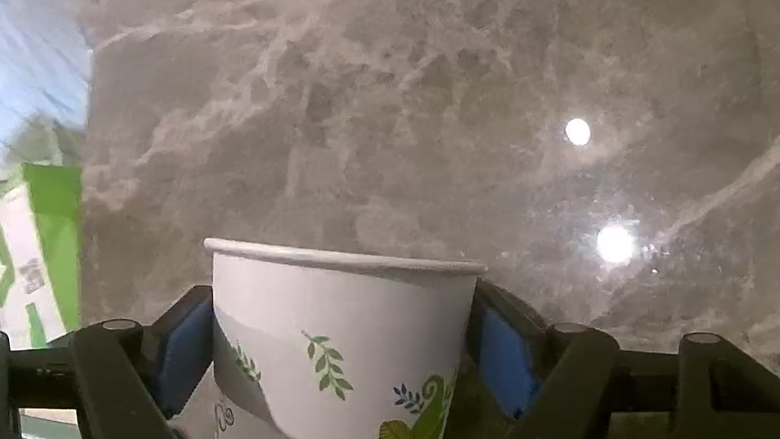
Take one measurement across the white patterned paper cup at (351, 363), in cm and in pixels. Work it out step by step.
True size ~ 5.0 cm
Edges: (214, 352), (456, 373)
Size in the image = sqrt((456 - 214)**2 + (373 - 352)**2) = 243 px
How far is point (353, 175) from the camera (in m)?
0.214
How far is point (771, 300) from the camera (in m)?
0.123
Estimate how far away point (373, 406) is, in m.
0.109
